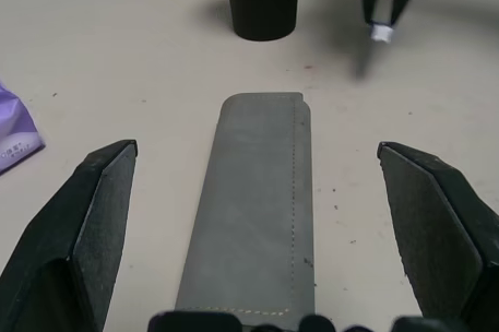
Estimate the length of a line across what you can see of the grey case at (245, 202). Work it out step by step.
True size ≈ 5.6 cm
Endpoints: (202, 193), (312, 218)
Size in pixels = √((312 − 202)² + (218 − 193)²) = 113 px
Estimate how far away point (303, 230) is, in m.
0.20
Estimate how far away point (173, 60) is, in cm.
38.0
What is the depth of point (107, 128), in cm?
31.3
